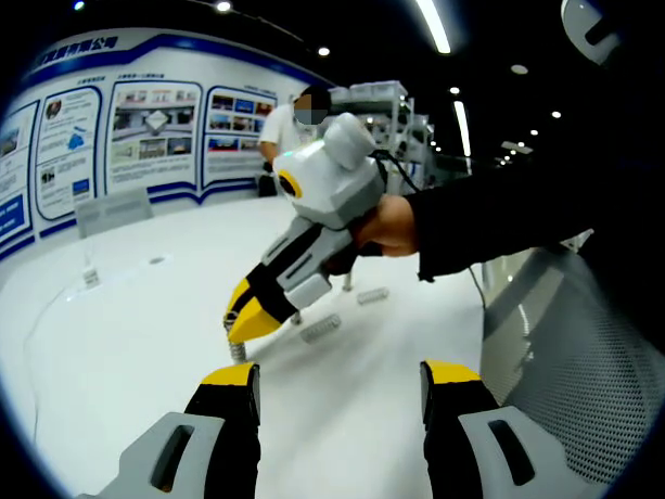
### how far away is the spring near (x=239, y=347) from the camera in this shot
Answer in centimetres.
~18.4 centimetres

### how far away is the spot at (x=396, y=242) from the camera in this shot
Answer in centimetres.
~20.5 centimetres

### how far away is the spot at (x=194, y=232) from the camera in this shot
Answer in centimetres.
~61.8 centimetres

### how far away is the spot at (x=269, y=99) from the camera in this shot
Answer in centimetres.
~233.5 centimetres

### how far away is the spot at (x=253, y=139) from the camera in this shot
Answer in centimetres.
~237.6 centimetres

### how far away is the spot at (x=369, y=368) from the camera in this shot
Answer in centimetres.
~21.4 centimetres

